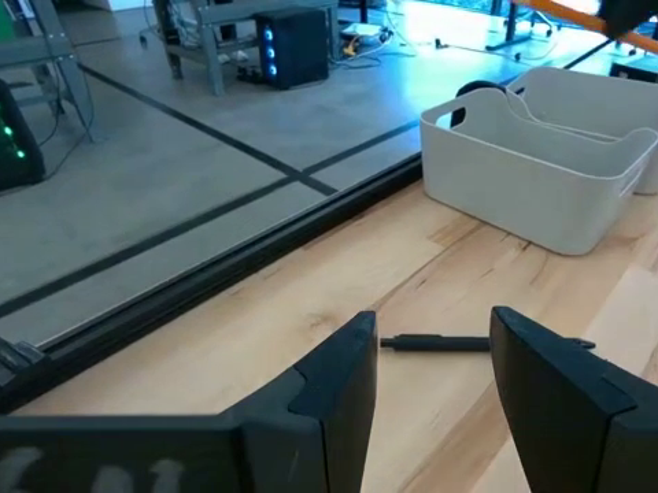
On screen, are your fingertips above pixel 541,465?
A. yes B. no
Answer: A.
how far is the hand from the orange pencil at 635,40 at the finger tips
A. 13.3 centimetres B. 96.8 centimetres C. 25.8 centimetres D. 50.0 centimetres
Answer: C.
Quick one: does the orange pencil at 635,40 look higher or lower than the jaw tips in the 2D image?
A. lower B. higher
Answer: B.
